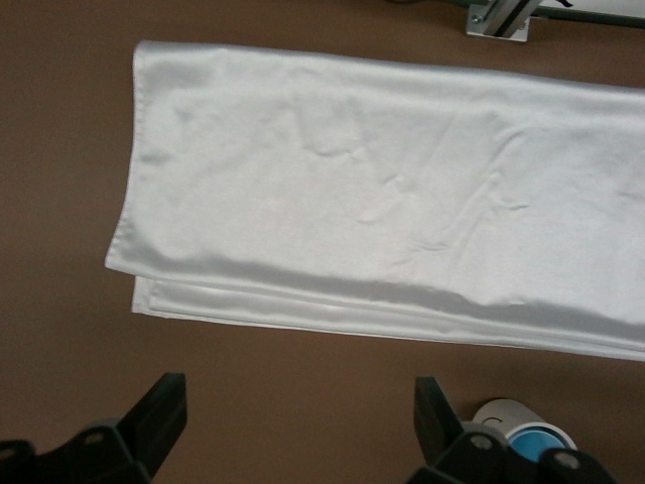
- Along the viewing direction, how far away is the spot at pixel (187, 122)? In cm, please. Roughly is fine.
- 51 centimeters.
- Tell me the distance between the spot at pixel (267, 270) and the mug near (503, 411). In cm, please. Roughly is fine.
- 34 centimeters.
- Find the distance between the mug near (503, 411) and the camera. In cm, please. Roughly is fine.
- 47 centimeters.
- what depth is the spot at pixel (84, 378) at
In cm, please. Roughly is fine.
- 51 centimeters.
- Please report the distance between the lens and the spot at pixel (267, 270). In cm, please. Roughly is fine.
- 51 centimeters.
- From where this photo was taken, how far away is the spot at pixel (543, 269)? In cm, please. Roughly is fine.
- 50 centimeters.
